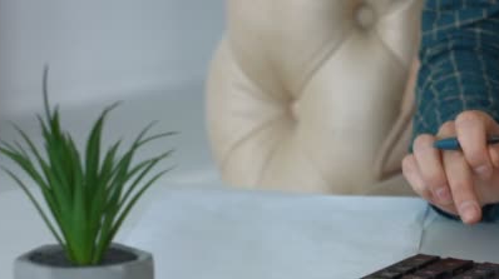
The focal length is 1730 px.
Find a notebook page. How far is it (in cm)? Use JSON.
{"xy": [271, 239], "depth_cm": 131.2}
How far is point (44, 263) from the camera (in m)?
1.004
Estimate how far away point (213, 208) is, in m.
1.381
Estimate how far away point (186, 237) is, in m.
1.310
